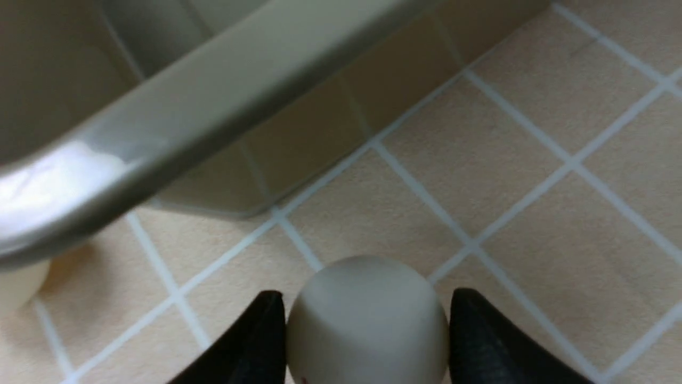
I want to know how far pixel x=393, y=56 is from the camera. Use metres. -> 0.106
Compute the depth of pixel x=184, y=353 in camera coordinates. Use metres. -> 0.144
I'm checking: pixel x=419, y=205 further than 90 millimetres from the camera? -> yes
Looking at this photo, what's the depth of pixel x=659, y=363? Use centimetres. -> 12.4
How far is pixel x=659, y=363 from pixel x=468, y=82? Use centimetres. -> 9.8
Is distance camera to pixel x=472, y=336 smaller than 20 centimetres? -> yes
